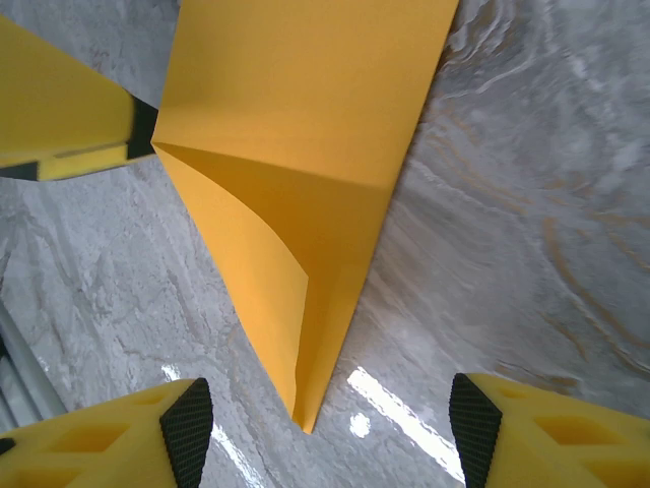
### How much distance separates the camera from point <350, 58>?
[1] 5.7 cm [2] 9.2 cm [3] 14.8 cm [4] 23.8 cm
[3] 14.8 cm

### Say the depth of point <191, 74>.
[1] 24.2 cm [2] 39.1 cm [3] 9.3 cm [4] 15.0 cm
[4] 15.0 cm

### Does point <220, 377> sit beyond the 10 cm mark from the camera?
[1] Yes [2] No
[1] Yes

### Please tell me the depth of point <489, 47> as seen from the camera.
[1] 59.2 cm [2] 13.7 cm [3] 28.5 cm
[2] 13.7 cm

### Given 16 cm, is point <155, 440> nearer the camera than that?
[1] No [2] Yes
[2] Yes

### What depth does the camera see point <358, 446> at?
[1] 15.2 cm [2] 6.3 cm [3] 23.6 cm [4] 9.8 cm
[1] 15.2 cm

